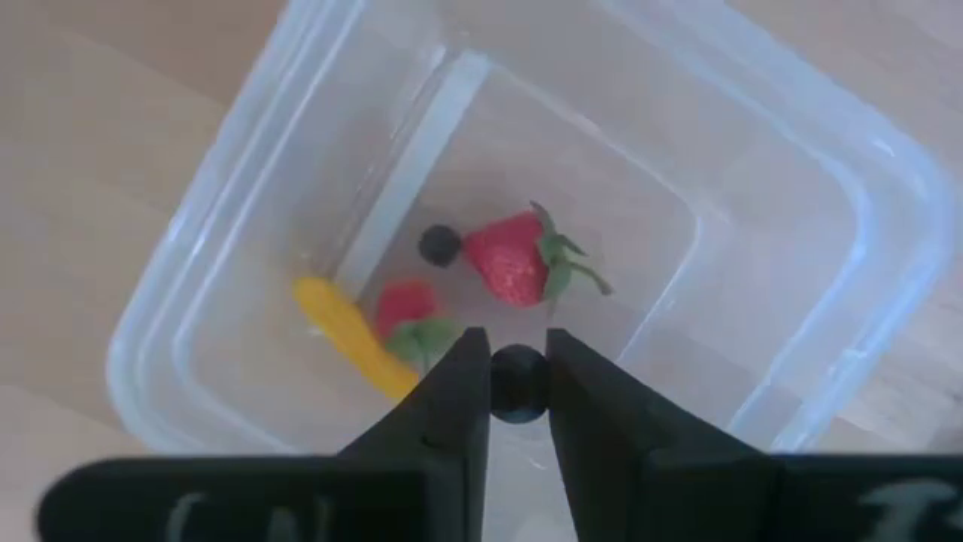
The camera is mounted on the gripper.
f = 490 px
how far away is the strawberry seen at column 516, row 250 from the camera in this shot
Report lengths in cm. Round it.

16 cm

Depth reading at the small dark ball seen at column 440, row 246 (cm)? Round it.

19 cm

